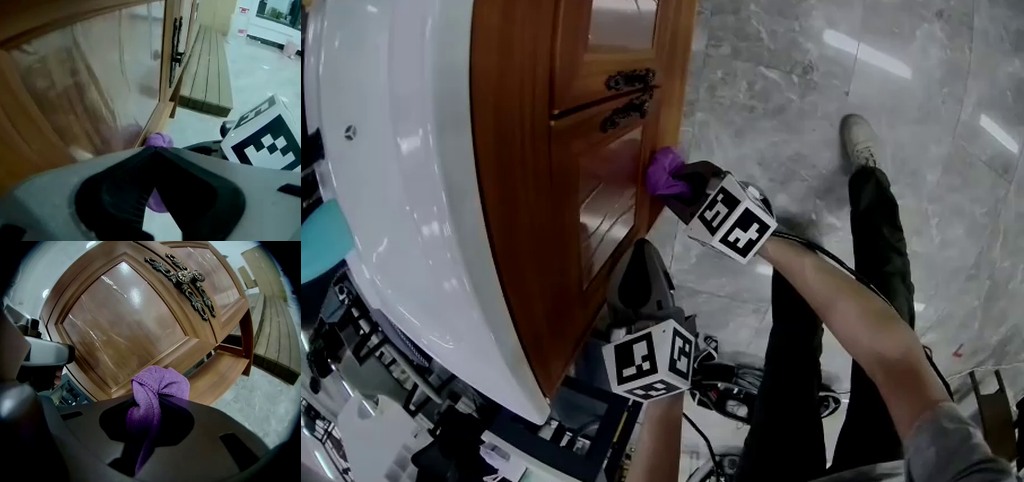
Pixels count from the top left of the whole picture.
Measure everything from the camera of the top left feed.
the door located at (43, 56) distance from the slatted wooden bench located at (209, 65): 115.3 cm.
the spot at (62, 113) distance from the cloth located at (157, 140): 17.1 cm.
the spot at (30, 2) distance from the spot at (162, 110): 27.4 cm.
